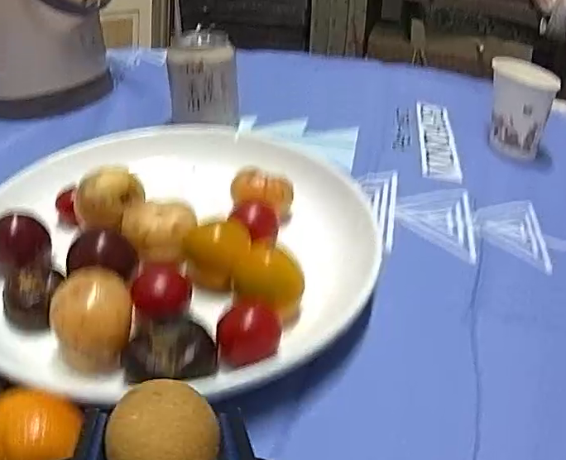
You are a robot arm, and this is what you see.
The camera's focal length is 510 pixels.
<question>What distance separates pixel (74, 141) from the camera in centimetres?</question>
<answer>Approx. 46.5cm.</answer>
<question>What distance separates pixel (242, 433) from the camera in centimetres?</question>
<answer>Approx. 10.4cm.</answer>
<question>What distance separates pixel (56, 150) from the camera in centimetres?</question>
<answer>Approx. 45.1cm.</answer>
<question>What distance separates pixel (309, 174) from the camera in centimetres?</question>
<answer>Approx. 35.3cm.</answer>
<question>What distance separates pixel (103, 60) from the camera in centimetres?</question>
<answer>Approx. 57.3cm.</answer>
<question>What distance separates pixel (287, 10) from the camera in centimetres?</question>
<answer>Approx. 138.8cm.</answer>
